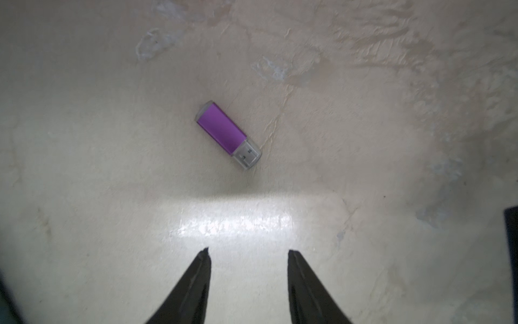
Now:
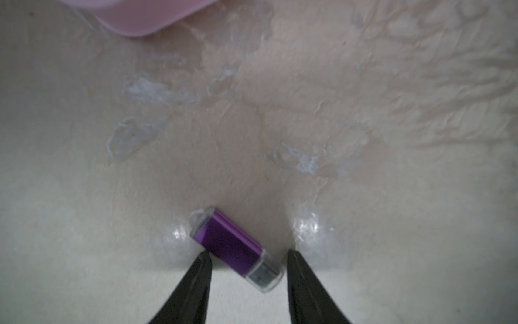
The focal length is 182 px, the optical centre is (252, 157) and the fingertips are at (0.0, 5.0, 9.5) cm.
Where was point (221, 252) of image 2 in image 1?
[215, 134]
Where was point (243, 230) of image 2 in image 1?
[233, 122]
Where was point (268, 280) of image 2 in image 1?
[250, 159]
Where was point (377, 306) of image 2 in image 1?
[328, 191]
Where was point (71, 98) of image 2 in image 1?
[112, 10]
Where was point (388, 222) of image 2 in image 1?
[334, 122]
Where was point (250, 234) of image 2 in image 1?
[238, 126]
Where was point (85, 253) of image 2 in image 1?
[108, 139]
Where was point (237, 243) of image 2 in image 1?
[228, 126]
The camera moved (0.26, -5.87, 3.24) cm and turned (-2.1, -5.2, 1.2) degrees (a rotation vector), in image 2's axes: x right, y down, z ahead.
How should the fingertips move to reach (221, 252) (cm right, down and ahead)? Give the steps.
In image 1: (215, 134)
Lens distortion: small
Without the rotation = (215, 134) rotated by (2.1, 5.2, -1.2) degrees = (231, 128)
Disparity in y = 128 − 252 = -124 px
Pixels from centre = 128 − 157 = -29 px
Depth = (focal length × move down − pixels from centre × move ahead) ÷ disparity = (182 × (-5.87) − (-29) × 3.24) ÷ (-124) = (-1068.34 − (-93.96)) ÷ (-124) = -974.38 ÷ (-124) = 7.9 cm
Right of the camera ≈ -1.3 cm
Down from the camera ≈ 3.9 cm
Offset = (right, down, depth) − fingertips = (-1.3, 3.9, 7.9) − (0.0, 5.0, 9.5) = (-1.3, -1.1, -1.6) cm
Between the fingers? no
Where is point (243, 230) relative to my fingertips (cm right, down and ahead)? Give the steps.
In image 1: (233, 122)
Lens distortion: small
Without the rotation = (233, 122) rotated by (2.1, 5.2, -1.2) degrees = (249, 115)
Disparity in y = 115 − 230 = -115 px
Pixels from centre = 115 − 157 = -42 px
Depth = (focal length × move down − pixels from centre × move ahead) ÷ disparity = (182 × (-5.87) − (-42) × 3.24) ÷ (-115) = (-1068.34 − (-136.08)) ÷ (-115) = -932.26 ÷ (-115) = 8.1 cm
Right of the camera ≈ -0.4 cm
Down from the camera ≈ 3.0 cm
Offset = (right, down, depth) − fingertips = (-0.4, 3.0, 8.1) − (0.0, 5.0, 9.5) = (-0.4, -2.0, -1.4) cm
Between the fingers? no
